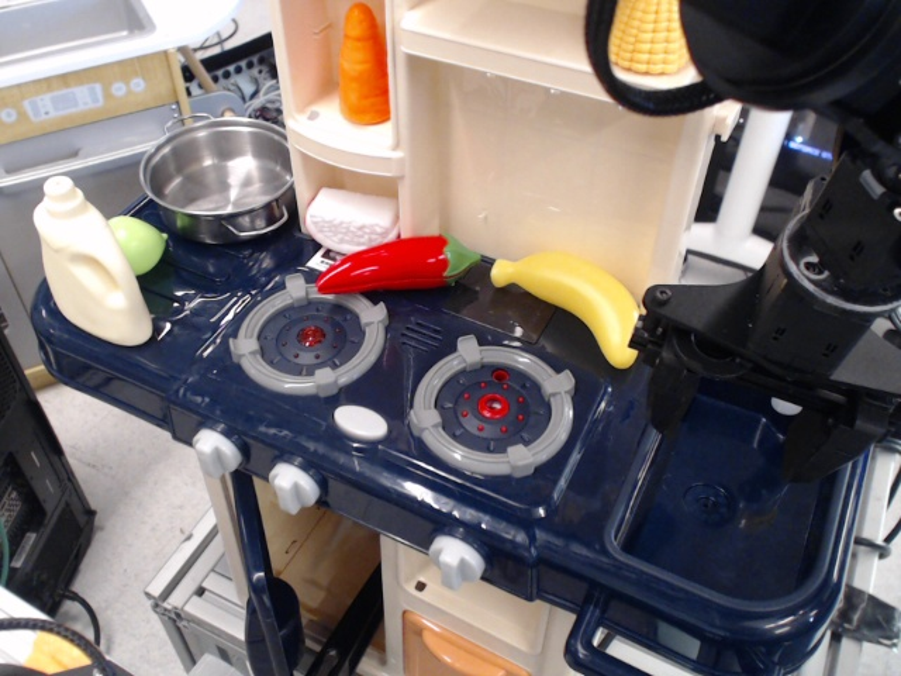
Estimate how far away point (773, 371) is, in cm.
28.9
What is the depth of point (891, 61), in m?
0.169
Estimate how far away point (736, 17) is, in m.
0.139
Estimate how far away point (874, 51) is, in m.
0.144
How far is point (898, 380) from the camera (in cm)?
28.7
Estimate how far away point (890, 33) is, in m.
0.142
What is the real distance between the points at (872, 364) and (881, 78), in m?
0.144
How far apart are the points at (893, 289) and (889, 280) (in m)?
0.007
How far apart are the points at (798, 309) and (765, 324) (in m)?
0.014
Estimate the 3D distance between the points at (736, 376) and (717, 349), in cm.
1.2
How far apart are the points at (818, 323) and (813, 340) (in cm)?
0.9
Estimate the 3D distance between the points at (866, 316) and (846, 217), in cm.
3.0
